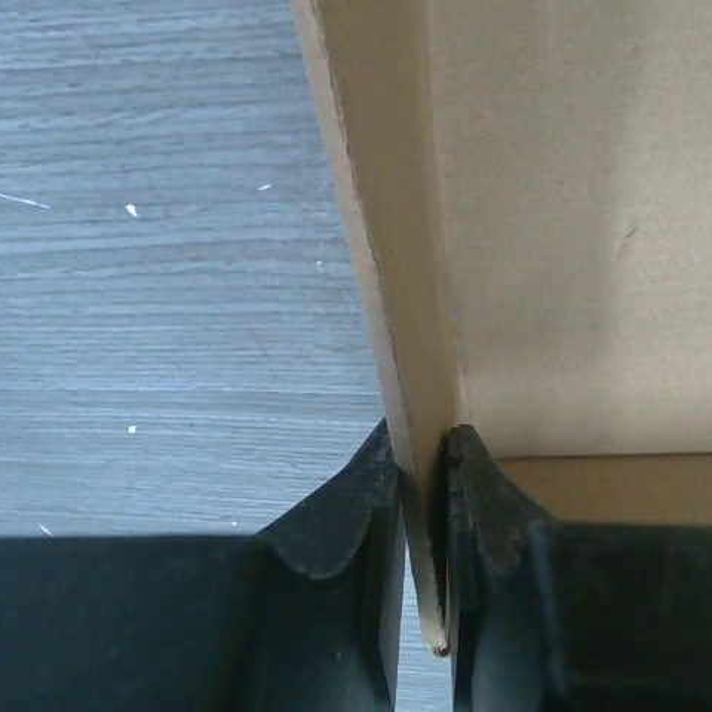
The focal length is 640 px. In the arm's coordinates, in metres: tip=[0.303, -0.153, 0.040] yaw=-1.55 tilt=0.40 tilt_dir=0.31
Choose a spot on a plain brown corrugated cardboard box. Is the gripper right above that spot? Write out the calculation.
Plain brown corrugated cardboard box: pixel (702, 206)
Going straight down, the gripper lands at: (422, 436)
Gap right in the picture ≈ 0.059 m
Gap up in the picture ≈ 0.050 m
Picture right, in the arm's axes = (cos(yaw), sin(yaw)) = (cos(-1.55), sin(-1.55)) = (0.021, -1.000)
Picture up, in the arm's axes = (-sin(yaw), cos(yaw)) = (1.000, 0.021)
Move = gap right * picture right + gap up * picture up = 0.059 * (0.021, -1.000) + 0.050 * (1.000, 0.021) = (0.051, -0.058) m
New position = tip + move = (0.303, -0.153) + (0.051, -0.058) = (0.354, -0.211) m
Length of the move = sqrt(0.051^2 + (-0.058)^2) = 0.077 m
Lined up (within 0.02 m)? 0.077 >= 0.02, so no
